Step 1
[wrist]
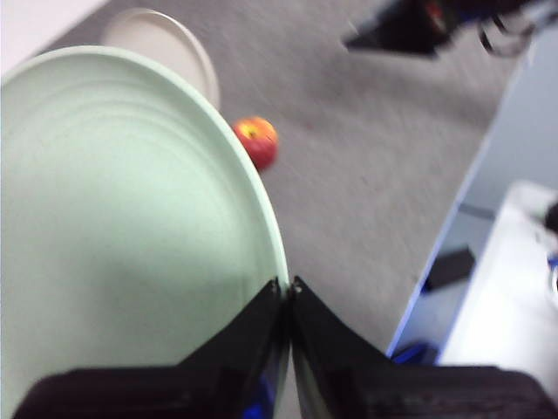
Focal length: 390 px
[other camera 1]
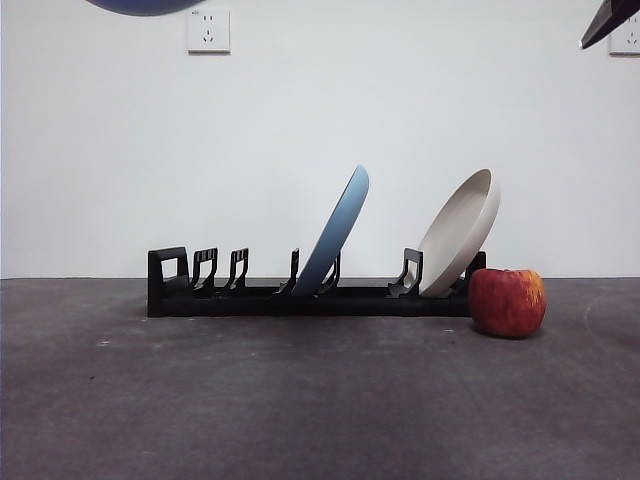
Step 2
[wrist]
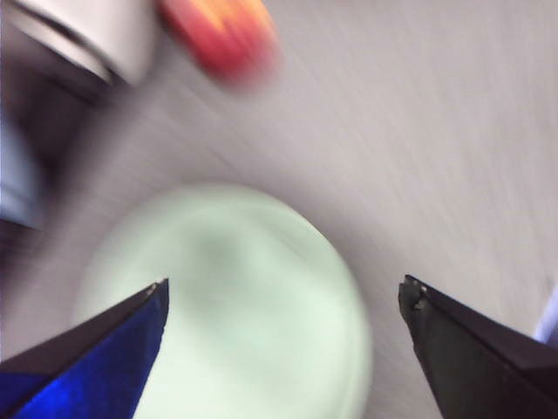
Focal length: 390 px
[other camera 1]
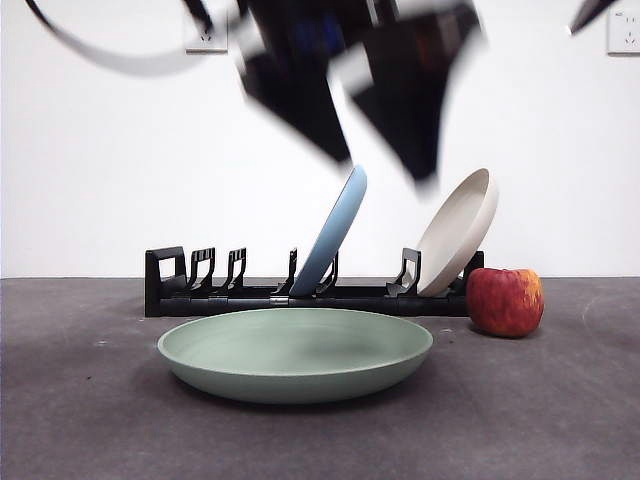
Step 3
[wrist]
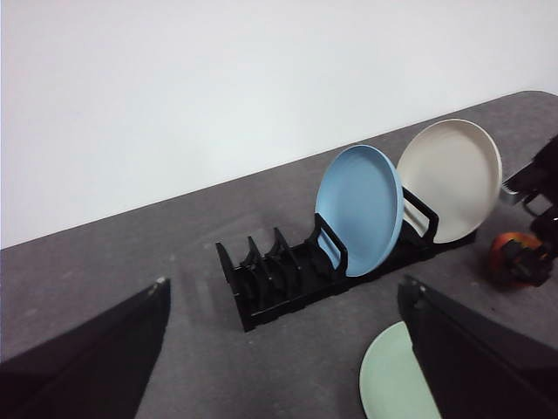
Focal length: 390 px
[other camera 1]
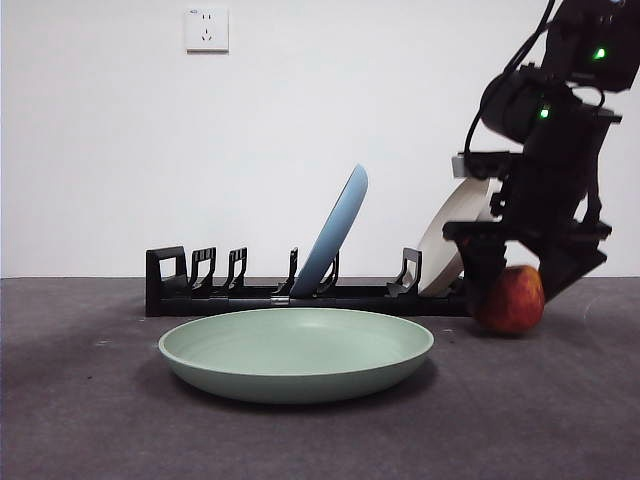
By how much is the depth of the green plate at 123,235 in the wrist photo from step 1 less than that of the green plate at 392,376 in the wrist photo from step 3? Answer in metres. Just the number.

0.330

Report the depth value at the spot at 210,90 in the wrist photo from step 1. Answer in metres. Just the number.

0.524

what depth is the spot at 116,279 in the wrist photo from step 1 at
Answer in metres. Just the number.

0.168

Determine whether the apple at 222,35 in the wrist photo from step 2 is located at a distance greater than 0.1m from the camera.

Yes.

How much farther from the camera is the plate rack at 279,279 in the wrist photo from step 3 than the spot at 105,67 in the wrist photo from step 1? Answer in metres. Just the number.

0.477

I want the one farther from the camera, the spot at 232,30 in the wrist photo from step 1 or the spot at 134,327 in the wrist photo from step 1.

spot at 232,30 in the wrist photo from step 1

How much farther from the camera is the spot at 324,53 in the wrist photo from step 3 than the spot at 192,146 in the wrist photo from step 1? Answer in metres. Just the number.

0.693

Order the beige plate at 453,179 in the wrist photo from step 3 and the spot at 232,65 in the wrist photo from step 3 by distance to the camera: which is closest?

beige plate at 453,179 in the wrist photo from step 3

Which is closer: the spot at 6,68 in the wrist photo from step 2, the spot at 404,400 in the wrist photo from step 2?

spot at 404,400 in the wrist photo from step 2

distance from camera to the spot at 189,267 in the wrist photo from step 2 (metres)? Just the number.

0.305

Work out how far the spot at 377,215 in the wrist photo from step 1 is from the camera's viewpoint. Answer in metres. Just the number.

0.554

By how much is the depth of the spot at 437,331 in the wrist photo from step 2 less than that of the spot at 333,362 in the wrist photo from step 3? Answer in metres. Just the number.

0.430

